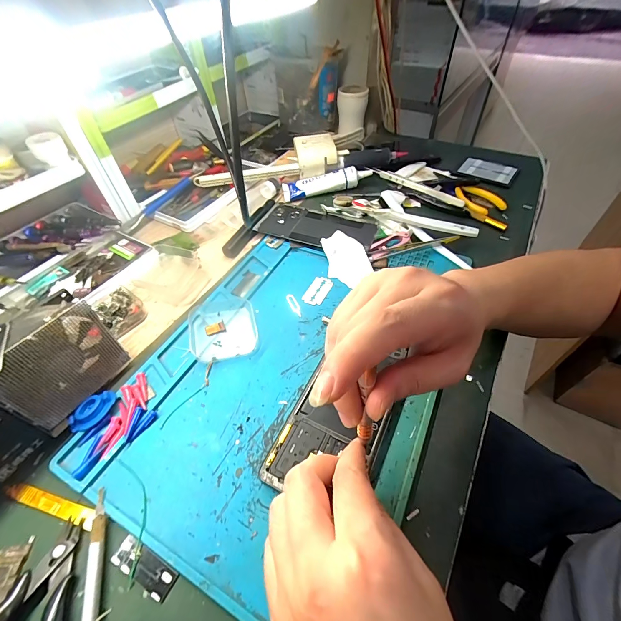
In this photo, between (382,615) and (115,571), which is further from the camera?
(115,571)

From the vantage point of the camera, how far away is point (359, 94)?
533mm

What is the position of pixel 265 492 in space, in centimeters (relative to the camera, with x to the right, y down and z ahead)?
(-3.2, 13.0, 22.6)

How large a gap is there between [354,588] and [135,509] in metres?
0.17

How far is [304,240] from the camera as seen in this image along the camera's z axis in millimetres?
391

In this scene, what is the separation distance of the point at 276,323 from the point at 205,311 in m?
0.07

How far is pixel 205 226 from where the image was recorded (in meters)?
0.45

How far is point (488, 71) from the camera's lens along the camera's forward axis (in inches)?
50.59

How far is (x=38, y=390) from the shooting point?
0.770 feet

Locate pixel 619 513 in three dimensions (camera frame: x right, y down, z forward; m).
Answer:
(0.368, 0.242, 0.376)

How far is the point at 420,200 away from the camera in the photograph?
17.80 inches

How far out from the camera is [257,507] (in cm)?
22.0

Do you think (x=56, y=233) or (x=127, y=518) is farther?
(x=56, y=233)

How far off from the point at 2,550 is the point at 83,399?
4.01 inches

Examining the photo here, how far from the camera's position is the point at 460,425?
25.8cm

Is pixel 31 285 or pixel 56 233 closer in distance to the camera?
pixel 31 285

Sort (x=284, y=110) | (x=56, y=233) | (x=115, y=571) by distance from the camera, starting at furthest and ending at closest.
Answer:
1. (x=284, y=110)
2. (x=56, y=233)
3. (x=115, y=571)

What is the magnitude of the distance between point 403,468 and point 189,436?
168 mm

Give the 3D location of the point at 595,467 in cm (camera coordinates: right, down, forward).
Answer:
(87.3, 48.0, 96.7)

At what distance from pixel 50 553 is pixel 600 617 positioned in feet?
1.29

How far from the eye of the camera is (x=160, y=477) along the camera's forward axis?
235 mm

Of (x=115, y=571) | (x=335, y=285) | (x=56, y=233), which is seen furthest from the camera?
(x=56, y=233)

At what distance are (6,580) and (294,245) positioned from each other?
1.190ft
